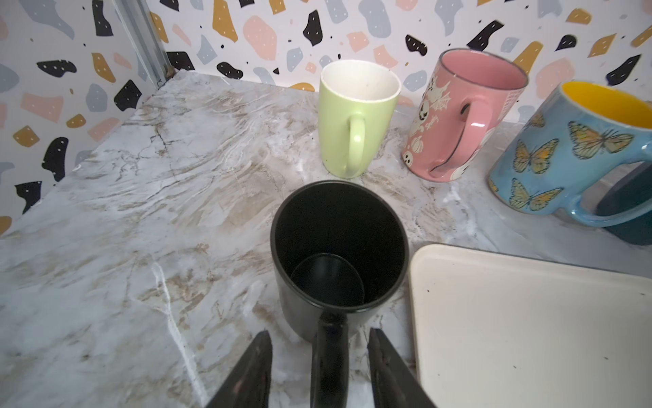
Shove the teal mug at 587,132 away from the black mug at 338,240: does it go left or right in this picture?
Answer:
right
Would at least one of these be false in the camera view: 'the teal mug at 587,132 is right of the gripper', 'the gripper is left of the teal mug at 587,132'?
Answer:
no
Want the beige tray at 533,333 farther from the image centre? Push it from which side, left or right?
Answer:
left
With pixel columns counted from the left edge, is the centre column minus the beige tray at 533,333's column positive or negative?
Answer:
negative
